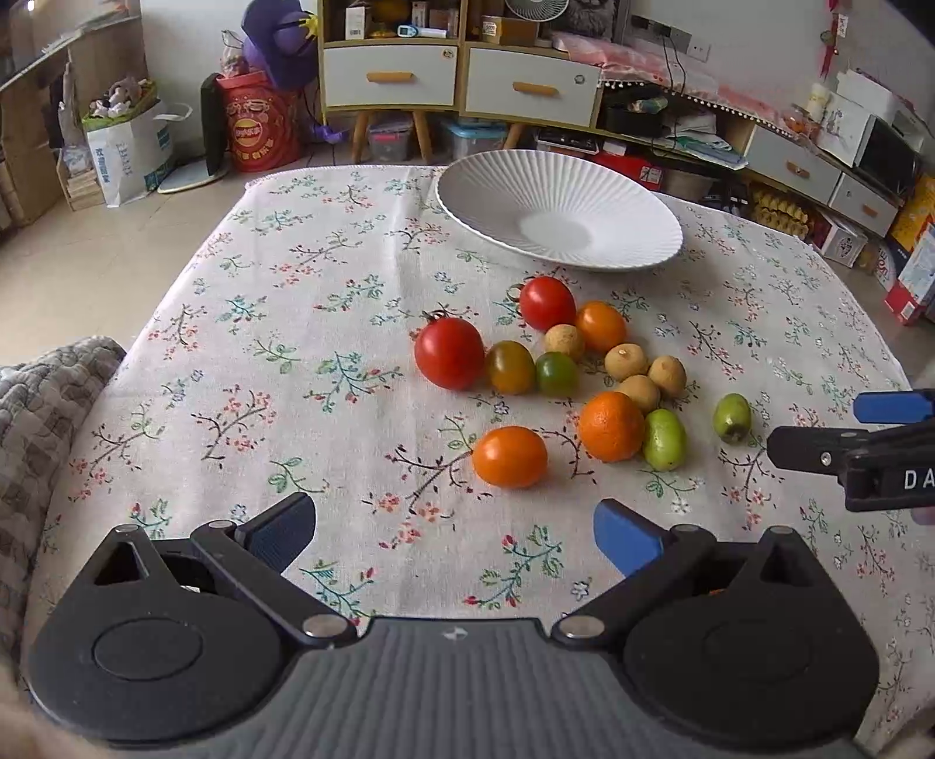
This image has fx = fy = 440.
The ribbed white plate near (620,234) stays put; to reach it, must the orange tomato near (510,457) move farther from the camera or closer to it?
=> farther
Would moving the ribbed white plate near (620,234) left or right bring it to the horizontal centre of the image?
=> left
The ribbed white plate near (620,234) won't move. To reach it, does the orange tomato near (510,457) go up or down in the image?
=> up
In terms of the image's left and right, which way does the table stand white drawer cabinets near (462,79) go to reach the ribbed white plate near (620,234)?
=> right
